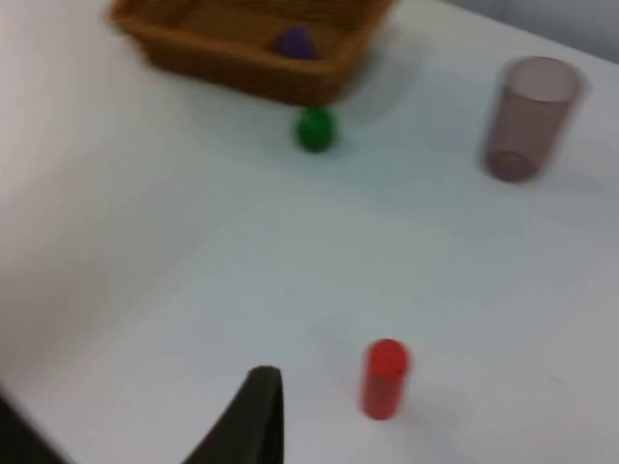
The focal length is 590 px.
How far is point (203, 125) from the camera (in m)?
0.63
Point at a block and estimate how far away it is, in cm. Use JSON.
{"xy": [292, 41], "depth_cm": 65.7}
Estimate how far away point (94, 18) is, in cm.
77.5
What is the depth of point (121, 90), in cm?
66.9
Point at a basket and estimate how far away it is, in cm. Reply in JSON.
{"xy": [243, 68], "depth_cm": 59.9}
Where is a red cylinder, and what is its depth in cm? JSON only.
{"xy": [386, 378], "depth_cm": 36.2}
